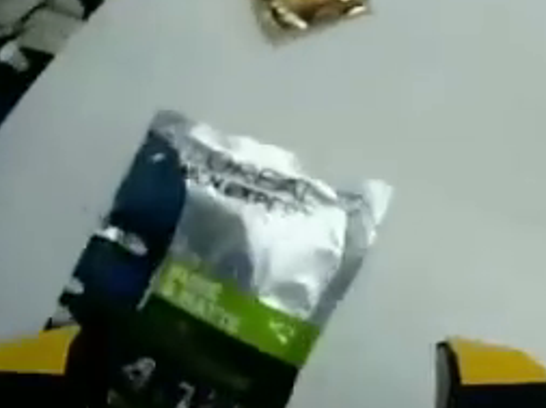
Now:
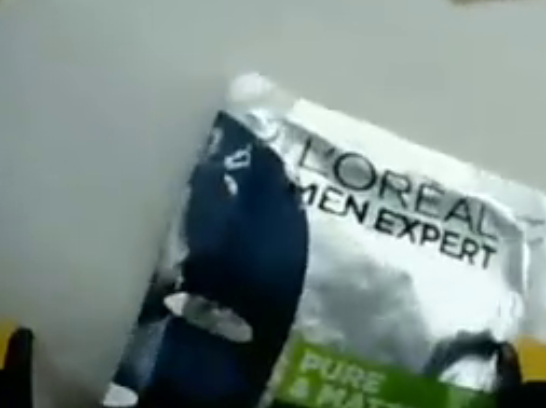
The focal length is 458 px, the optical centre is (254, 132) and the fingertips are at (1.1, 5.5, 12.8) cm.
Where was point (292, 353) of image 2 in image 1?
[165, 265]
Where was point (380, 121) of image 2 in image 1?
[236, 132]
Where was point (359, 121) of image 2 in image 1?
[227, 133]
